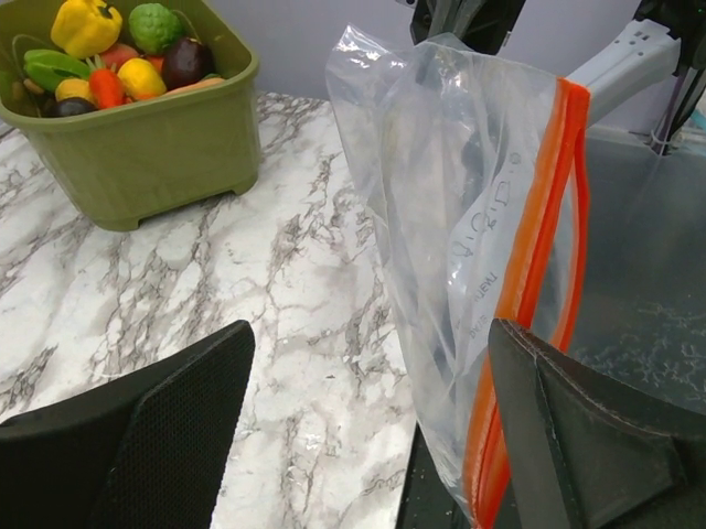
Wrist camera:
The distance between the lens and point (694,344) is 0.49m.
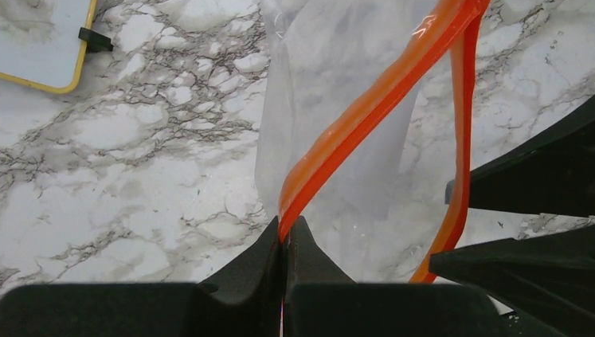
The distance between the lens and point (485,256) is 0.14m.
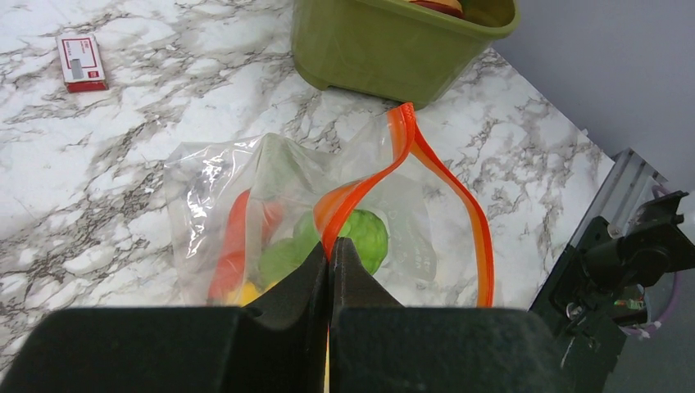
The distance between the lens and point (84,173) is 0.35m.
